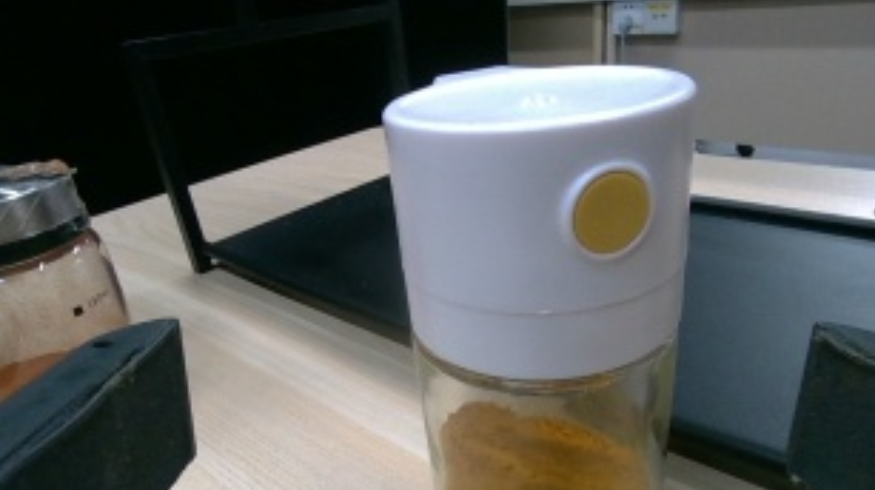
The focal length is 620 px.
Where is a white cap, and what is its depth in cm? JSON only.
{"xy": [542, 152], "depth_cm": 9.4}
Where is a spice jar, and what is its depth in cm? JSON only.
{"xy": [4, 249], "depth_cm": 21.0}
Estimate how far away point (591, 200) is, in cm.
9.6
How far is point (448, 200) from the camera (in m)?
0.10
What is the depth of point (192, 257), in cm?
36.0
